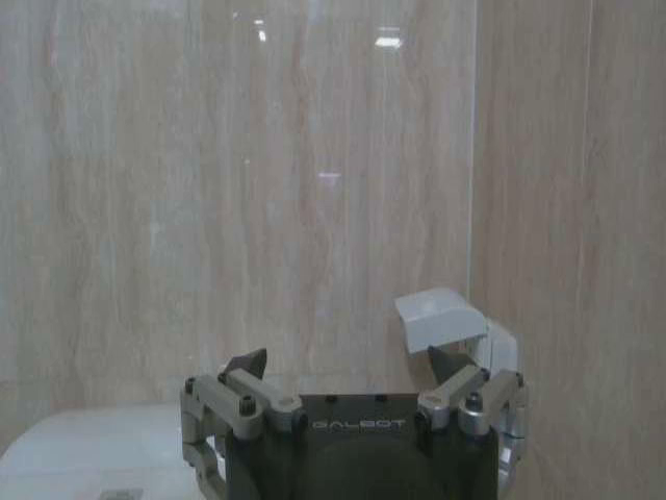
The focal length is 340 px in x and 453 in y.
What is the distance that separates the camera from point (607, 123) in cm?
29.0

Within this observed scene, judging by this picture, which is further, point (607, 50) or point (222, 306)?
point (222, 306)

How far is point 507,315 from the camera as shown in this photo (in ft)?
1.444

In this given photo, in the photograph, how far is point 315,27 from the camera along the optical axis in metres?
0.510

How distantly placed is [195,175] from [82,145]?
17.3 cm

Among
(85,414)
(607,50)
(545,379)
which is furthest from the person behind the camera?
(85,414)

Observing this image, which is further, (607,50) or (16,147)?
(16,147)

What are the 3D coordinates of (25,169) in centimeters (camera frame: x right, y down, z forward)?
(-48.2, -10.2, 51.3)

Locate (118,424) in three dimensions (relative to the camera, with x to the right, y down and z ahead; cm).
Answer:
(-30.3, 17.3, 46.0)

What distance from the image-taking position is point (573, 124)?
324 mm

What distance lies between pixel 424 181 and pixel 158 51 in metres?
0.434

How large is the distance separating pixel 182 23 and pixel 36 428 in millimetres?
475

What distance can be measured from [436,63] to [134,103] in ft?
1.533

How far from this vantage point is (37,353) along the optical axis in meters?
0.551

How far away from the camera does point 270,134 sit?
1.721 feet

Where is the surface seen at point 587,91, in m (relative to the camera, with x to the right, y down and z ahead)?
(0.233, -0.116, 0.310)

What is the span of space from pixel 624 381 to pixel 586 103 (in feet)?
0.617

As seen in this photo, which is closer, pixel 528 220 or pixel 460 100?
pixel 528 220

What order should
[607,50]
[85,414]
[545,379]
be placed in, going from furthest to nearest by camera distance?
1. [85,414]
2. [545,379]
3. [607,50]

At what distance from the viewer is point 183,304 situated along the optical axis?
552mm

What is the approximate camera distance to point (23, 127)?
0.505 metres

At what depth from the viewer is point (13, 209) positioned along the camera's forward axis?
519 millimetres

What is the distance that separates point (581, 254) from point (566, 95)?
0.121m
